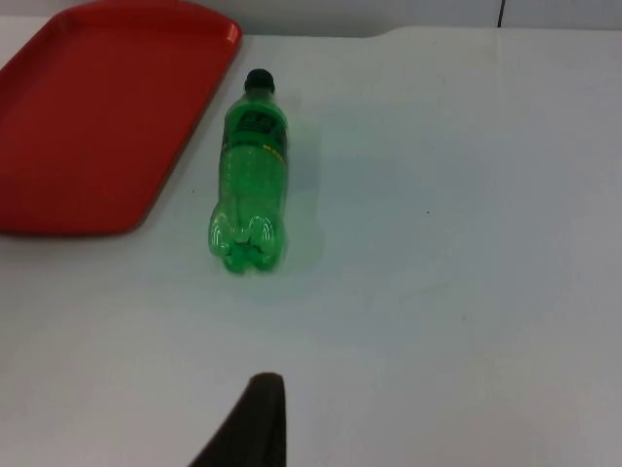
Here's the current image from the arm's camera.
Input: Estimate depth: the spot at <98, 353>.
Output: 17.8 in
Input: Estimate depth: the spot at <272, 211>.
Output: 18.8 in
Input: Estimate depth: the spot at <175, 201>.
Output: 22.0 in
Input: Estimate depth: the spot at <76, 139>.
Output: 24.5 in
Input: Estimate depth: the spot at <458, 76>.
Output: 26.0 in
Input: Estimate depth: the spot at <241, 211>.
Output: 18.4 in
